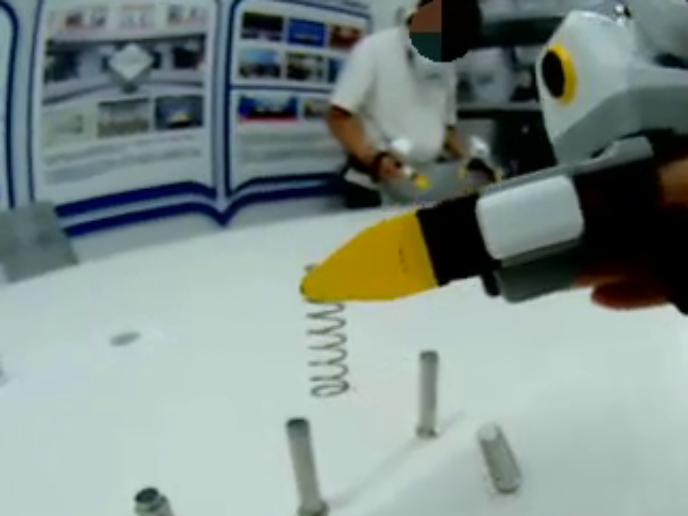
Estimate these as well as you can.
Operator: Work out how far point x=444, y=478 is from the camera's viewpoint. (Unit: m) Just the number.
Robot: 0.233
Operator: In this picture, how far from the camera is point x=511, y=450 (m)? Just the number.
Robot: 0.235
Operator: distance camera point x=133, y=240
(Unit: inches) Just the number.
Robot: 82.6
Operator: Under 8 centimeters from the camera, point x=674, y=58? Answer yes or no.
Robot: No.
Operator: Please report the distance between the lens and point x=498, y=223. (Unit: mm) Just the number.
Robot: 132
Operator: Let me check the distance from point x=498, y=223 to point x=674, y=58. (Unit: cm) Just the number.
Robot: 10.8
